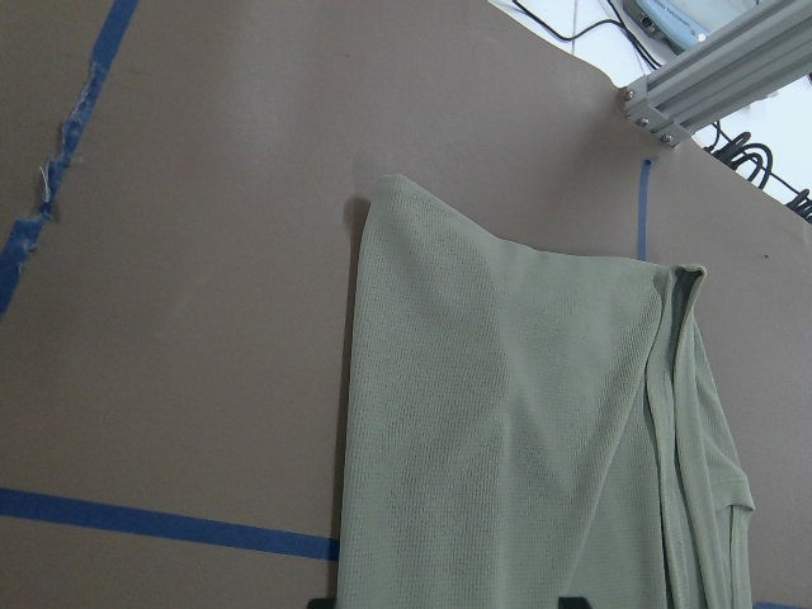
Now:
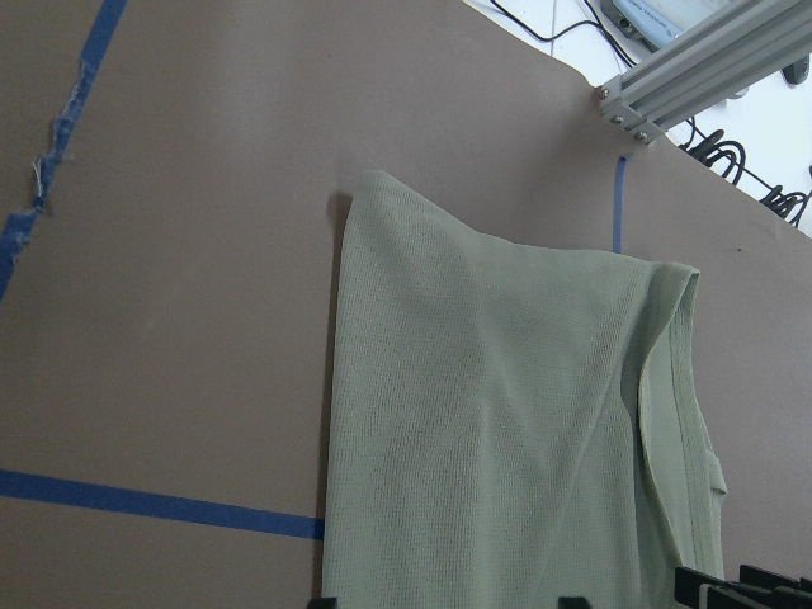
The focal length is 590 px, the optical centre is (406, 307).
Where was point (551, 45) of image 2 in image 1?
[572, 44]
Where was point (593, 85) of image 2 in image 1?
[617, 86]
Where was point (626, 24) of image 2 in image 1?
[648, 23]
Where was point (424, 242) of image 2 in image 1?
[444, 250]
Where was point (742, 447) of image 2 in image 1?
[770, 461]
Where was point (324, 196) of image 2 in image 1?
[341, 201]
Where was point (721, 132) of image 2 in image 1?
[747, 135]
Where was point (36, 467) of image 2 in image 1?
[40, 486]
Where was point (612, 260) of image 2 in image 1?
[635, 268]
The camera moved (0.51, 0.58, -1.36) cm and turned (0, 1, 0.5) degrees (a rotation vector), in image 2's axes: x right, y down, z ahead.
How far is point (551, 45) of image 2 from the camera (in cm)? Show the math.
Match in image 1: (572, 44)
Lens distortion: small
Without the rotation = (572, 44) rotated by (0, -1, -0.5) degrees = (559, 44)
Shift in x = 559 - 551 = 8 px, too small to triangulate
Depth ≈ 70.1 cm
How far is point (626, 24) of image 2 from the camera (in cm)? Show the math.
Match in image 1: (648, 23)
Lens distortion: small
Without the rotation = (648, 23) rotated by (0, -1, -0.5) degrees = (634, 23)
Shift in x = 634 - 626 = 8 px, too small to triangulate
Depth ≈ 78.0 cm
